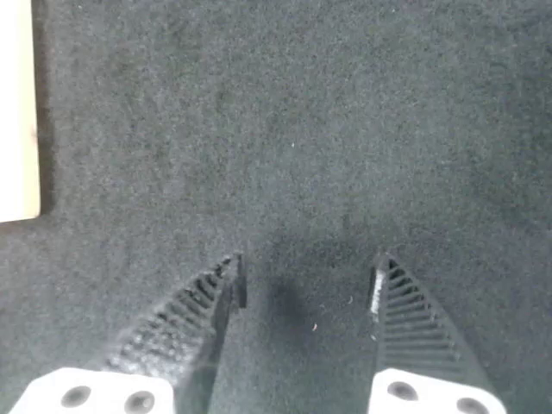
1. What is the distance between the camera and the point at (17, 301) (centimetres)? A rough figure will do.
15 cm.
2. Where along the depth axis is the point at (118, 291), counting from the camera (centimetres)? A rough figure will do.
14 cm.
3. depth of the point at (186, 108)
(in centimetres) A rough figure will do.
14 cm.
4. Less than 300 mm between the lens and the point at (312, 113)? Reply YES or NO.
YES.
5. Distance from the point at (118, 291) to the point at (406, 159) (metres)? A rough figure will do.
0.11 m.
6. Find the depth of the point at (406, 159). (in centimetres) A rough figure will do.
14 cm.
